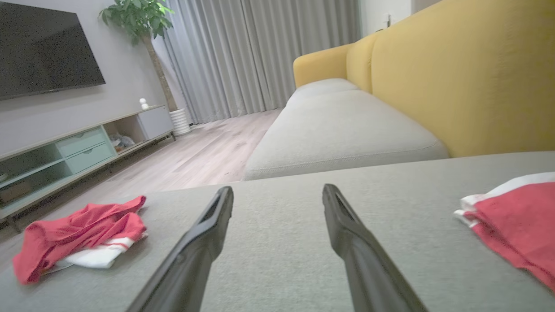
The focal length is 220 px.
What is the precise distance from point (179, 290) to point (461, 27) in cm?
72.6

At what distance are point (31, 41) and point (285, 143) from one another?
8.468 feet

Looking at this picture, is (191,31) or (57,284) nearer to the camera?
(57,284)

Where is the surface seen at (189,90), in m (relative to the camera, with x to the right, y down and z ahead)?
(-1.531, -1.126, 3.924)

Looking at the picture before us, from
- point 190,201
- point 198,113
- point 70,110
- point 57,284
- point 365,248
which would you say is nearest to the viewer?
point 365,248

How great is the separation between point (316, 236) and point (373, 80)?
1.431 m

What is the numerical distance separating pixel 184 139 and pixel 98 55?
1299 mm

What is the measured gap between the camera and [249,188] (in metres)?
0.431

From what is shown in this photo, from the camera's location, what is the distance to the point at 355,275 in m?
0.068

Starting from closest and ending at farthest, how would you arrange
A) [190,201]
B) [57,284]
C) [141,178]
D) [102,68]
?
[57,284] → [190,201] → [141,178] → [102,68]

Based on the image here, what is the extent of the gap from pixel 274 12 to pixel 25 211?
363.3 centimetres

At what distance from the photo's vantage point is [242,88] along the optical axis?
149.12 inches

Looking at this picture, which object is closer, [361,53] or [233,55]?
[361,53]

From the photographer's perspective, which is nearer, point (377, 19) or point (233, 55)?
point (377, 19)

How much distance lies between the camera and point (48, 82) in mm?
1918

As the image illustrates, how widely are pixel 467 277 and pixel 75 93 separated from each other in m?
3.093

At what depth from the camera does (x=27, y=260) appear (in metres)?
0.289

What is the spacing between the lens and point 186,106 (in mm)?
4031

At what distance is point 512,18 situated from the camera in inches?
15.90

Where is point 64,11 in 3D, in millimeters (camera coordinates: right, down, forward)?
(-2087, -1426, 2143)

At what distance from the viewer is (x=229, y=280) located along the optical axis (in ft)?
0.742

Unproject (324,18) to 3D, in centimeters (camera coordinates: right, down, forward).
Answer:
(66.4, -193.7, 328.1)

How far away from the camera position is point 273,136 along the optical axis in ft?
2.740
